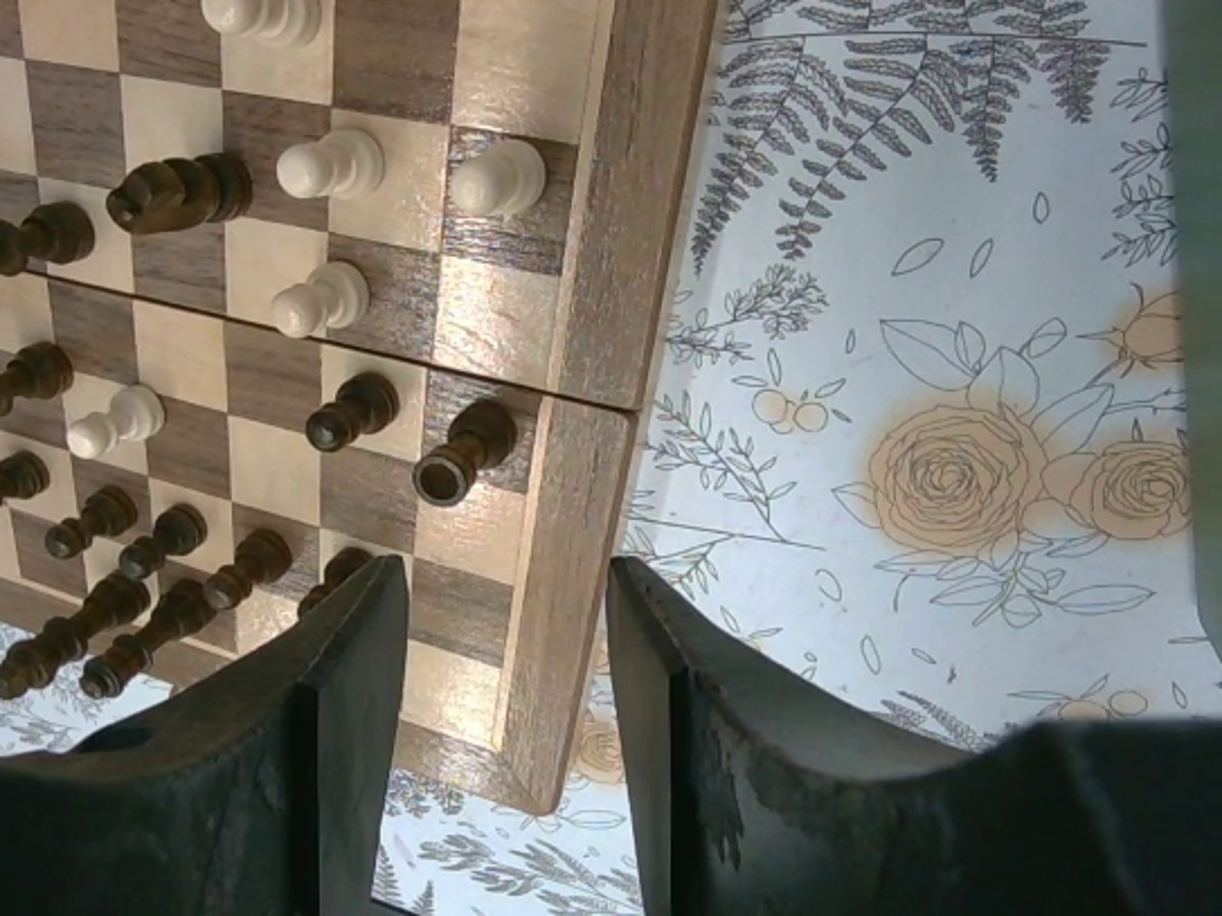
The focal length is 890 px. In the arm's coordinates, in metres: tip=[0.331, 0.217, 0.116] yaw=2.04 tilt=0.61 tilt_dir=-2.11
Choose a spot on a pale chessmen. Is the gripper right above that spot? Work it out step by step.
Pale chessmen: pixel (334, 298)
Where the gripper would land: (616, 435)
Gap right in the picture ≈ -0.068 m
Gap up in the picture ≈ 0.033 m
Picture right, in the arm's axes = (cos(yaw), sin(yaw)) = (cos(2.04), sin(2.04)) = (-0.452, 0.892)
Picture up, in the arm's axes = (-sin(yaw), cos(yaw)) = (-0.892, -0.452)
Move = gap right · picture right + gap up · picture up = -0.068 · (-0.452, 0.892) + 0.033 · (-0.892, -0.452) = (0.001, -0.076) m
New position = tip + move = (0.331, 0.217) + (0.001, -0.076) = (0.332, 0.141) m
Length of the move = √(0.001² + (-0.076)²) = 0.076 m
Lined up (within 0.02 m)? 0.076 ≥ 0.02, so no
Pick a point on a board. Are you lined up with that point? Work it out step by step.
Board: pixel (444, 52)
Where the gripper would land: (616, 435)
Gap right in the picture ≈ -0.041 m
Gap up in the picture ≈ 0.088 m
Picture right, in the arm's axes = (cos(yaw), sin(yaw)) = (cos(2.04), sin(2.04)) = (-0.452, 0.892)
Picture up, in the arm's axes = (-sin(yaw), cos(yaw)) = (-0.892, -0.452)
Move = gap right · picture right + gap up · picture up = -0.041 · (-0.452, 0.892) + 0.088 · (-0.892, -0.452) = (-0.060, -0.076) m
New position = tip + move = (0.331, 0.217) + (-0.060, -0.076) = (0.271, 0.141) m
Length of the move = √((-0.060)² + (-0.076)²) = 0.097 m
Lined up (within 0.02 m)? 0.097 ≥ 0.02, so no
